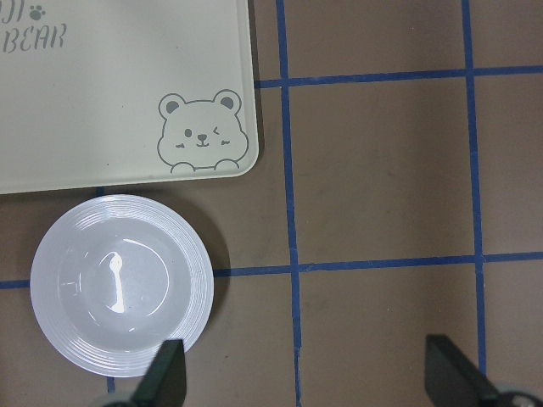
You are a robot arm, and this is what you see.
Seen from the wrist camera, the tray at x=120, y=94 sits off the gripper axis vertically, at 164 millimeters up.
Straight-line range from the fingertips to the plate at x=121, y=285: 404 millimeters.
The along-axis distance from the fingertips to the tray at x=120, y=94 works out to 354 millimeters.
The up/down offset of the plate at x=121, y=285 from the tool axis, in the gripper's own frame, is 78 millimeters down.
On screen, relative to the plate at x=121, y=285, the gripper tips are lower.
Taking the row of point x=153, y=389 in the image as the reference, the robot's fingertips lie above it.
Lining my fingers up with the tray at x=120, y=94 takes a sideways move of 208 millimeters to the left.
